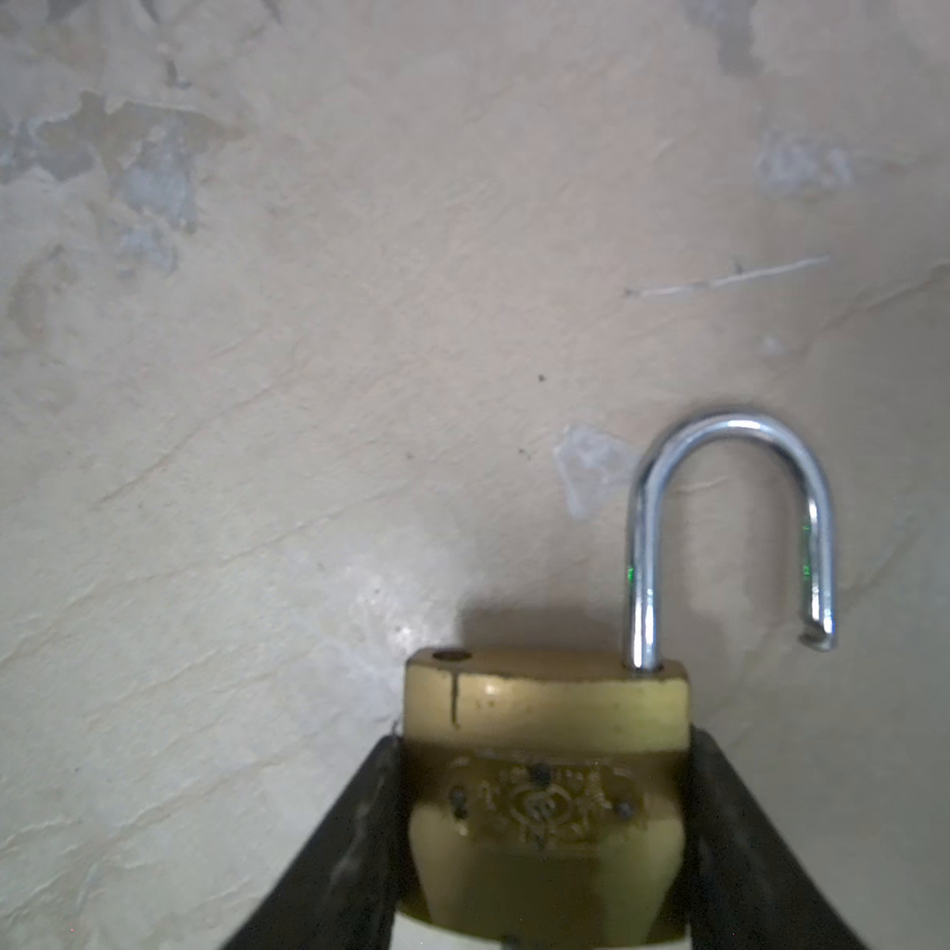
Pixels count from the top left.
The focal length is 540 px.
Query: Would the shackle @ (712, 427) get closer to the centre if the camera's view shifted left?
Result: no
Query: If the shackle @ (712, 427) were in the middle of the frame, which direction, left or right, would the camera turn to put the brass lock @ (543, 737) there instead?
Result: left
